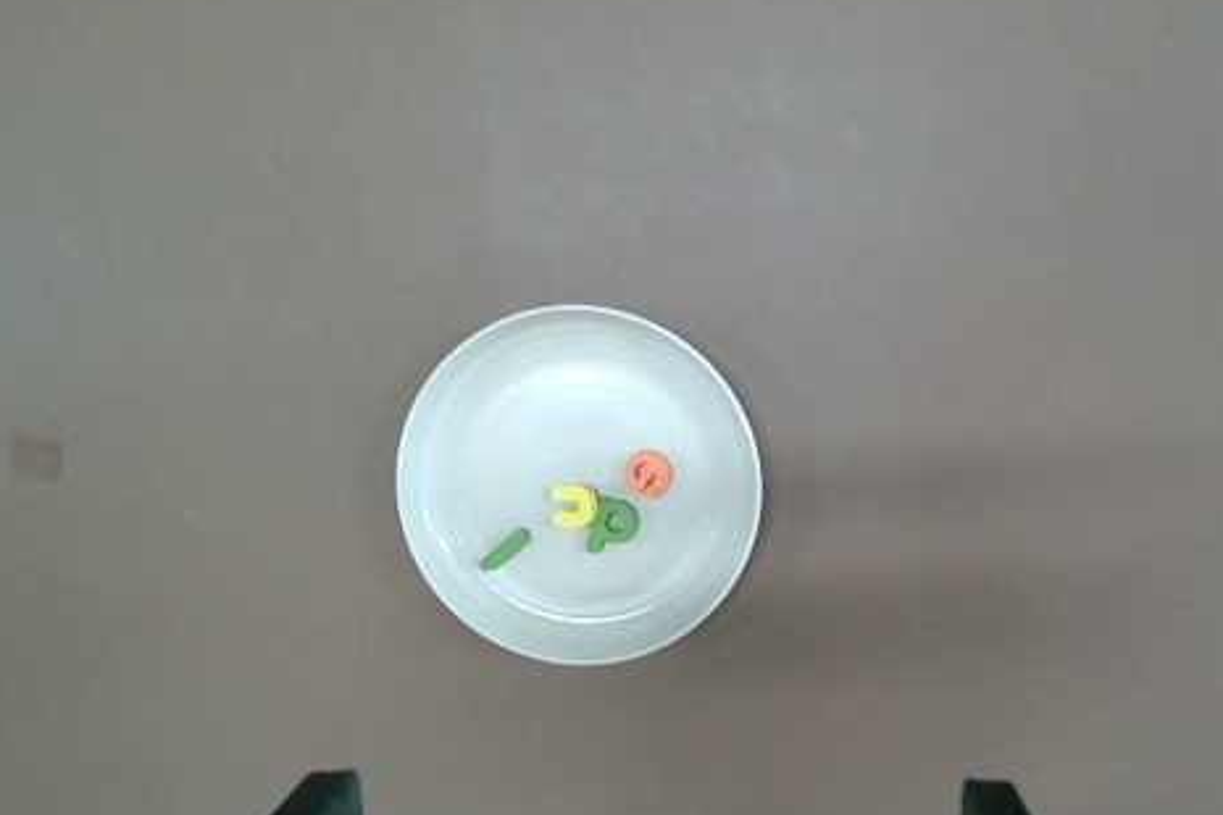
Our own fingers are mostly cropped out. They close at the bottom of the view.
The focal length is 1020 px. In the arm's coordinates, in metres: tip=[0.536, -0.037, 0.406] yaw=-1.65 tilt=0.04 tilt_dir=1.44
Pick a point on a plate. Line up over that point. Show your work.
Plate: pixel (553, 398)
Going straight down, the gripper lands at: (737, 457)
Error right in the image ~ -0.102 m
Error up in the image ~ 0.033 m
Image right, in the arm's axes = (cos(yaw), sin(yaw)) = (cos(-1.65), sin(-1.65)) = (-0.079, -0.997)
Image up, in the arm's axes = (-sin(yaw), cos(yaw)) = (0.997, -0.079)
Move = error right * image right + error up * image up = -0.102 * (-0.079, -0.997) + 0.033 * (0.997, -0.079) = (0.041, 0.099) m
Target = tip + move = (0.536, -0.037) + (0.041, 0.099) = (0.577, 0.062) m
Length of the move = sqrt(0.041**2 + 0.099**2) = 0.107 m
Lined up to begin with (within 0.02 m)? 0.107 >= 0.02, so no
